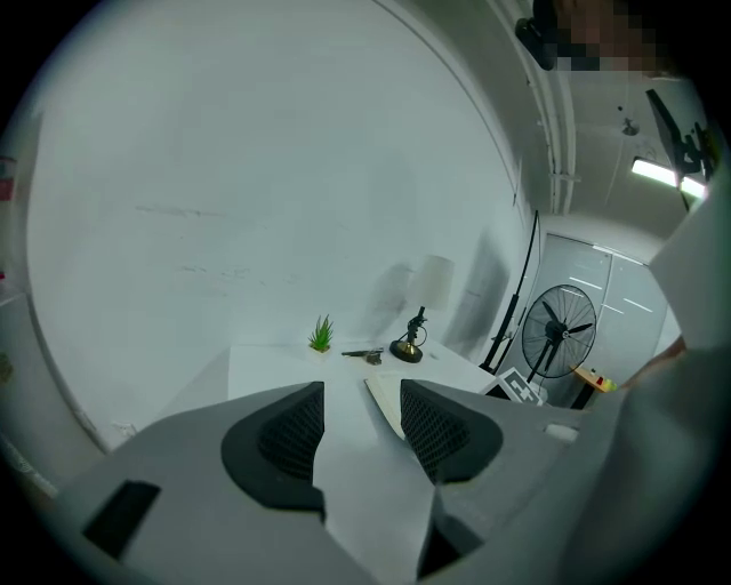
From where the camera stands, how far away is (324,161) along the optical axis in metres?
0.37

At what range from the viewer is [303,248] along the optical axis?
0.41m

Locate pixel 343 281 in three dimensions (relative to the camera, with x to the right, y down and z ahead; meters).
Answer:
(-0.072, -0.034, 0.507)

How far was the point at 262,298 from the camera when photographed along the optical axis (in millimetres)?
383

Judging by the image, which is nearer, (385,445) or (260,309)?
(385,445)

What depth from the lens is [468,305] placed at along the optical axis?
3.883 ft

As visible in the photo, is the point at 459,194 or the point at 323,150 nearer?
the point at 323,150

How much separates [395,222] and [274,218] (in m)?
0.38

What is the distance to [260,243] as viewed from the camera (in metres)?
0.35

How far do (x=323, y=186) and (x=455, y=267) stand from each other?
31.02 inches

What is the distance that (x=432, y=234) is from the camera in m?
0.69

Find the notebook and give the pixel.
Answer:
[386,403]

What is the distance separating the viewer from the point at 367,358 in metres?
0.52

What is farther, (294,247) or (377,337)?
(377,337)

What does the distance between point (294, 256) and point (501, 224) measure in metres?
1.64

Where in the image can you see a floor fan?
(560, 331)

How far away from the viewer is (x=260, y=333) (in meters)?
0.40

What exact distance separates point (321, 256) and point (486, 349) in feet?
8.96

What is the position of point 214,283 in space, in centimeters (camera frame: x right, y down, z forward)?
(-33.8, -2.0, 30.6)
